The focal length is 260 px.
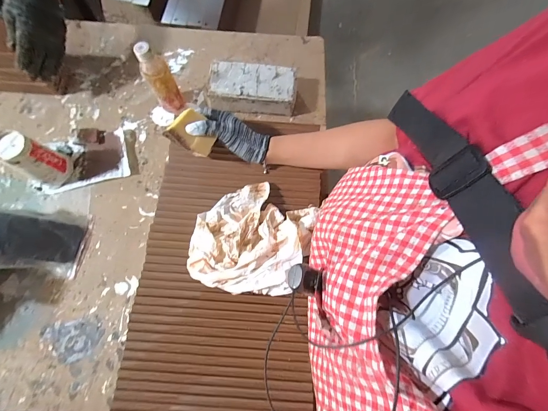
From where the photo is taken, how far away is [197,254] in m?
0.408

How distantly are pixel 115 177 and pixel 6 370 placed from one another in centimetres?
41.8

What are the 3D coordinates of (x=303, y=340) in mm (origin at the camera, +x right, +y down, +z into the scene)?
(48, 213, 416)

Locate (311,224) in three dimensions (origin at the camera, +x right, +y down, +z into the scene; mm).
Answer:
(62, 31, 435)

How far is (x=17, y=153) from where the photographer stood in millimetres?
491

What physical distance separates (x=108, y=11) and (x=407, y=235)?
6.228ft

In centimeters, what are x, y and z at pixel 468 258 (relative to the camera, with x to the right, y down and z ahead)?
(12.5, 3.4, 16.9)

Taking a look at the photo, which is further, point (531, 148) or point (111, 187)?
point (111, 187)

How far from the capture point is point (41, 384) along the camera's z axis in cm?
49.0

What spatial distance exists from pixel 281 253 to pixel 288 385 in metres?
0.198

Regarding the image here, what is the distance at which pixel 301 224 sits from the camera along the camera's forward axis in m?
0.437

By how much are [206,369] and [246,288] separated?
0.137 metres

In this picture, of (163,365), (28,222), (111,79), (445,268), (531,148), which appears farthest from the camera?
(111,79)

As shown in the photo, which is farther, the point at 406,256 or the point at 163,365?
the point at 163,365

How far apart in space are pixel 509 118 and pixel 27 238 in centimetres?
72.1

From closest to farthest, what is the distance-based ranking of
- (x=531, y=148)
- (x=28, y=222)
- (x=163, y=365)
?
(x=531, y=148), (x=163, y=365), (x=28, y=222)

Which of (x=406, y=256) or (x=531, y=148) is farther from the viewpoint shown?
(x=406, y=256)

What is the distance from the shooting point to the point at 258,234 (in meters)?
0.435

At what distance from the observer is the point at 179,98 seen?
2.065 ft

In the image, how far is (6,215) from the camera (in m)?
0.494

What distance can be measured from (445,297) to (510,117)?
12.4 centimetres

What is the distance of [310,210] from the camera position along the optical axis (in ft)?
1.471

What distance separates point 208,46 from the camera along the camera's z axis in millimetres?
724
